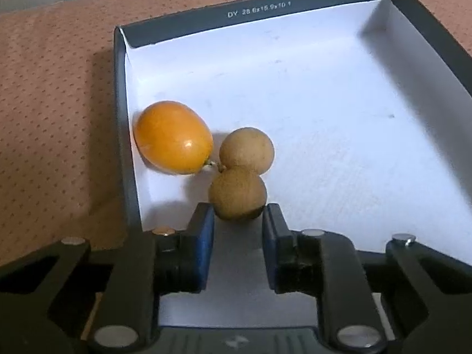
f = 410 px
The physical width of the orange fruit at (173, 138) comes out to 4 cm.
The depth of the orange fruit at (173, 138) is 18 cm.
